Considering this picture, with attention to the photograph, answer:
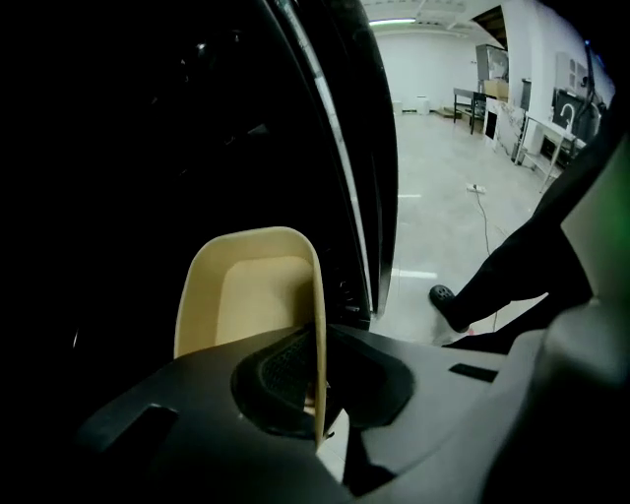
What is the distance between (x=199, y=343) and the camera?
0.119 meters

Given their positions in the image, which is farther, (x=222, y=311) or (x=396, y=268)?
(x=396, y=268)

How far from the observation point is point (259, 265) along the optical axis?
0.154m

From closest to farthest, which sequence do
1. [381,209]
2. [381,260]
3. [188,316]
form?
[188,316], [381,209], [381,260]

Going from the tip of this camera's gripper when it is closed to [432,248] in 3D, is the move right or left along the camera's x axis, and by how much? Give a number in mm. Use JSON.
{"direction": "right", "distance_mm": 771}

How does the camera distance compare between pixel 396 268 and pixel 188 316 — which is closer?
pixel 188 316

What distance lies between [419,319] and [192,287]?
928mm

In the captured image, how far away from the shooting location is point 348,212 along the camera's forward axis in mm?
174

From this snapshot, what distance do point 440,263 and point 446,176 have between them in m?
1.172

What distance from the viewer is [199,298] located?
0.133 meters

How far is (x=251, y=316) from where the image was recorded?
13.3 centimetres

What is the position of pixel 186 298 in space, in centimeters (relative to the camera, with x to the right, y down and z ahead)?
(-13.7, 5.1, 12.3)

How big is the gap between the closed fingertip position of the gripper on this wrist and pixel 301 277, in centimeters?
4.9

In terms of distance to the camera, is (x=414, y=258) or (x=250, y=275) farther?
(x=414, y=258)

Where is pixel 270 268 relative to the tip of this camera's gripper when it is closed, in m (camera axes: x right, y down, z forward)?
(-0.057, -0.035, 0.042)

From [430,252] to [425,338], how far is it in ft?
1.764

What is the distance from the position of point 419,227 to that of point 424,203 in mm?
315

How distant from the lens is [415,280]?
2.574ft

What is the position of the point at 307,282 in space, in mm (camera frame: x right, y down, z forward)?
(-9, 30, 141)

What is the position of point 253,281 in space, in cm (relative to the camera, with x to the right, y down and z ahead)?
(-6.7, 3.2, 14.9)

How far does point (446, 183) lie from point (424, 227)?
2.481 feet

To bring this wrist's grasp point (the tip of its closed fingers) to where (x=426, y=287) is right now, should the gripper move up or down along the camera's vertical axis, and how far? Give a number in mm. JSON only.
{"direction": "down", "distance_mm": 162}

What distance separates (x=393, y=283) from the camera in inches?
32.54

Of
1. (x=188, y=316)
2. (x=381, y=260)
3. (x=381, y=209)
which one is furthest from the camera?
(x=381, y=260)

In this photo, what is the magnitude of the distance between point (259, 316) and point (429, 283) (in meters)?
0.952

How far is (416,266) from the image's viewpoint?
82.7 cm

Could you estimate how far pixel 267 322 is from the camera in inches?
5.13
